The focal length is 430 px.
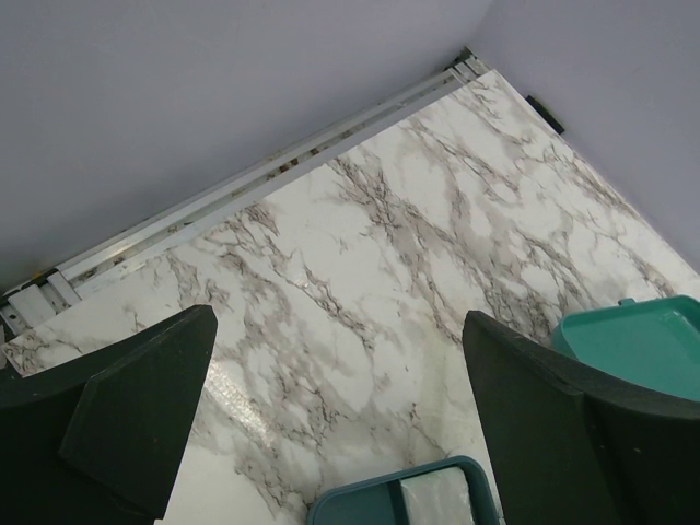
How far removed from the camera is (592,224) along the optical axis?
591 millimetres

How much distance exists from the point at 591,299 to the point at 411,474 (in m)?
0.331

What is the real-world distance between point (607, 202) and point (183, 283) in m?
0.590

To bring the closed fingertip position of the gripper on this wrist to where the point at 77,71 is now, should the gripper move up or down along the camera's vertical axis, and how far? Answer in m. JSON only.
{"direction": "up", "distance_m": 0.135}

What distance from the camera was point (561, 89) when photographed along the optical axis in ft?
2.072

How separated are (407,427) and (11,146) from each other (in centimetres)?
35.8

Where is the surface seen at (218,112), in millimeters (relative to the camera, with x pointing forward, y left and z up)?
(373, 118, 136)

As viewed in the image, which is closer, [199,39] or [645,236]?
[199,39]

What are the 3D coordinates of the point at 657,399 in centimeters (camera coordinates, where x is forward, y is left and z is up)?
(7.4, -5.3, -2.3)

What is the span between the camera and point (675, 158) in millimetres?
580

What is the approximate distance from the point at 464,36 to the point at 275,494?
660 millimetres

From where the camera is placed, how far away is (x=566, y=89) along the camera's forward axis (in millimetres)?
628

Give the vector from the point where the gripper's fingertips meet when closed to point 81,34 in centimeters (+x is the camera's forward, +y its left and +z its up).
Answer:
(8.5, 14.4, 14.8)

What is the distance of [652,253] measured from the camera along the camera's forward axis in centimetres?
61.1

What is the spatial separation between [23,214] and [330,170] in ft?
0.917

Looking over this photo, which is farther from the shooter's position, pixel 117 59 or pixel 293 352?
pixel 293 352

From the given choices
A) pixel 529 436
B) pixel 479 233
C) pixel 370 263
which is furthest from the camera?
pixel 479 233

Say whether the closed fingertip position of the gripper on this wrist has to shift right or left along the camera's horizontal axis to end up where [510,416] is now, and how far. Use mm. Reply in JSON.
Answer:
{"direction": "right", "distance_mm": 44}

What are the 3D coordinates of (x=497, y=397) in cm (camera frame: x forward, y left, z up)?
(11.3, -3.8, -3.4)

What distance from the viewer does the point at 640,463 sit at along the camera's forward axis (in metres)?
0.057

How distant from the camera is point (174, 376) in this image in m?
0.117

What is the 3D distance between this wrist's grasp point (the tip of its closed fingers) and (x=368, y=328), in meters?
0.264

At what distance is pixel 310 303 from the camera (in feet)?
1.312

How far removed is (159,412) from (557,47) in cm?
69.8

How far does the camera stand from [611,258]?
1.889 feet

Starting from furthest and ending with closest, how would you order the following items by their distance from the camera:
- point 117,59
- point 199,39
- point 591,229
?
point 591,229 > point 199,39 > point 117,59

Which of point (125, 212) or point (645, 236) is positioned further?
point (645, 236)
